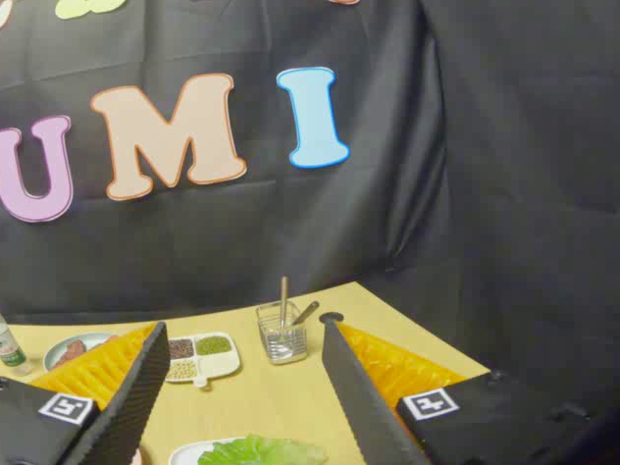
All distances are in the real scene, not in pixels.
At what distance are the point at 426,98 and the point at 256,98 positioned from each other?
1.790 feet

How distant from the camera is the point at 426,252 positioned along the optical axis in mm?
1035

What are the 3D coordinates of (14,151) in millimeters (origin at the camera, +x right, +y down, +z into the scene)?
(-829, -244, 598)

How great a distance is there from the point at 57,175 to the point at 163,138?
33.2cm

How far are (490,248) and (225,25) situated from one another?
1.112 metres

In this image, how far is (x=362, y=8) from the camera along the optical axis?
0.852 m

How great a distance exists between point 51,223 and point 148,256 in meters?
0.311

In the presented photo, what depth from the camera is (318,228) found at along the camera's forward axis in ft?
3.028

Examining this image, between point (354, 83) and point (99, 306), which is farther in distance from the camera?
point (354, 83)

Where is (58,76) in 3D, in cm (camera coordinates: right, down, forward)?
(-69.1, -49.7, 59.2)

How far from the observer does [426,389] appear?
9.1cm

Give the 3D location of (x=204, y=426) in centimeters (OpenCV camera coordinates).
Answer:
(-14.0, 35.0, 39.3)

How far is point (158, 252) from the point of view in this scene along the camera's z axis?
2.663 feet

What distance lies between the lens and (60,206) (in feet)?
2.258

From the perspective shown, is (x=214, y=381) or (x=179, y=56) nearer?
(x=214, y=381)

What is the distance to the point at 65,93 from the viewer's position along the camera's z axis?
616 millimetres

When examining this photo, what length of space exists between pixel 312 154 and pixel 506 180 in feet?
1.928

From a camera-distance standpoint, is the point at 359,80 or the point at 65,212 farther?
the point at 359,80

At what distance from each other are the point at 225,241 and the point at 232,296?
0.631 feet

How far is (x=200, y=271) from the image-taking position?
0.863m

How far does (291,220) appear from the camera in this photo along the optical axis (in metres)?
0.915
